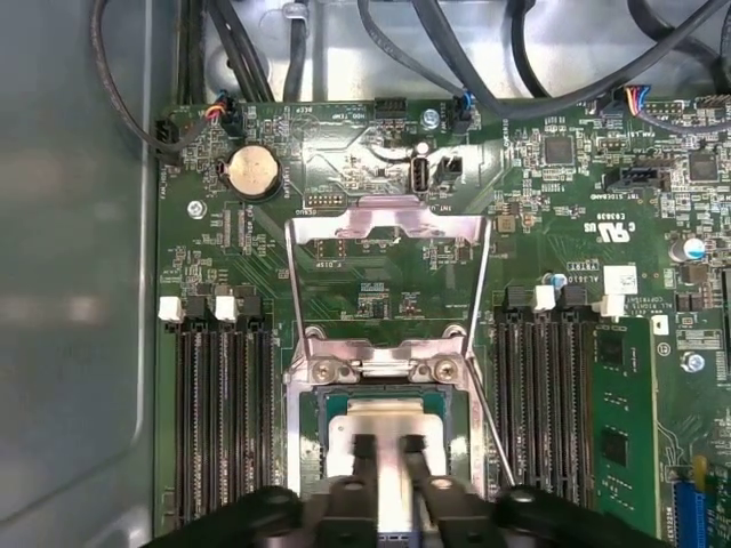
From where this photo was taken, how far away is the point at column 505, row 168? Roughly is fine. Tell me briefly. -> 18cm from the camera.
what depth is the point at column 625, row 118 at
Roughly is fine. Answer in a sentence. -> The point at column 625, row 118 sits about 18cm away.
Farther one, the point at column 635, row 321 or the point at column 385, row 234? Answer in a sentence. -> The point at column 385, row 234 is further.
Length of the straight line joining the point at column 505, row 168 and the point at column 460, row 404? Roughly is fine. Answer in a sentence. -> The distance is about 10cm.
